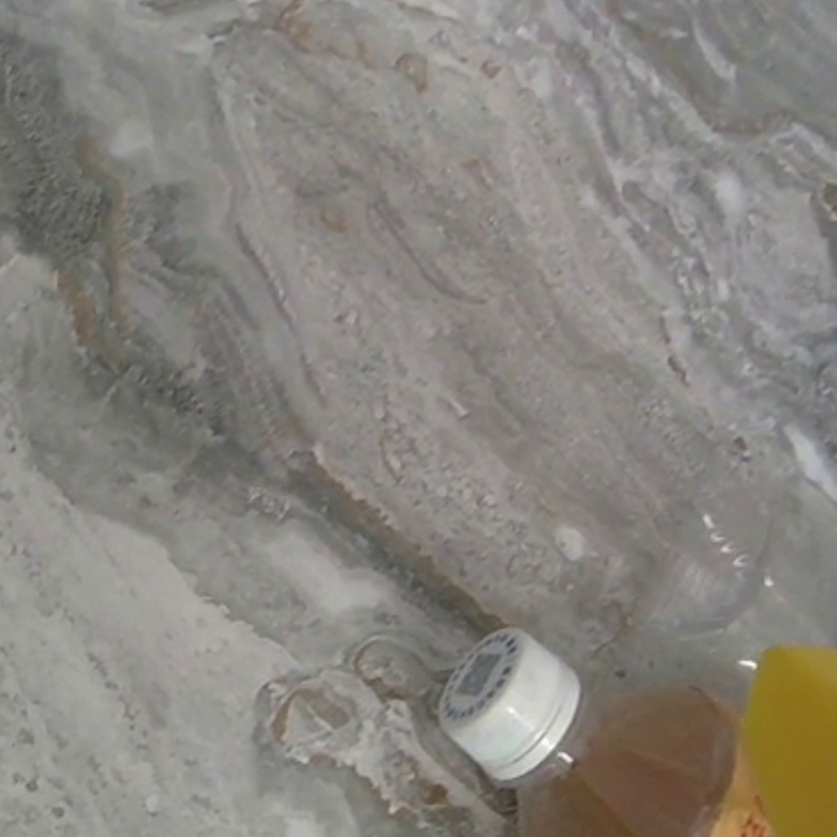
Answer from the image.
Is the fingertip distance to the white-capped amber bottle at (618, 817) shorter than 7.6 cm?
[a] No
[b] Yes
a
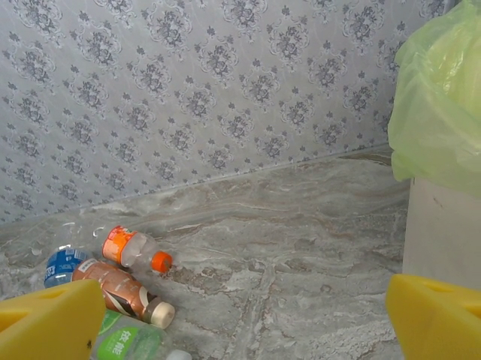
Is the fingertip distance to the lime-green bag at (440, 112) shorter than 27 cm?
[a] No
[b] Yes
b
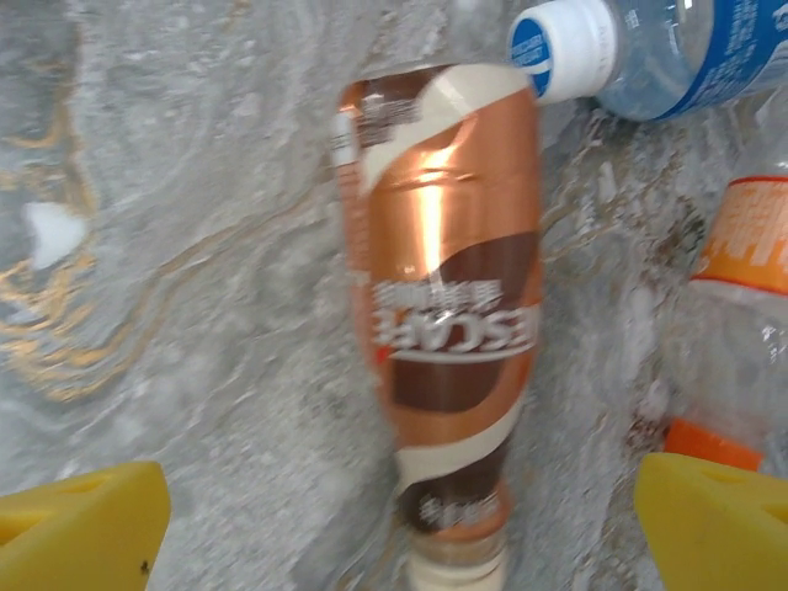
Is the fingertip distance to the copper coffee bottle at (443, 320) shorter than 10 cm?
[a] No
[b] Yes
b
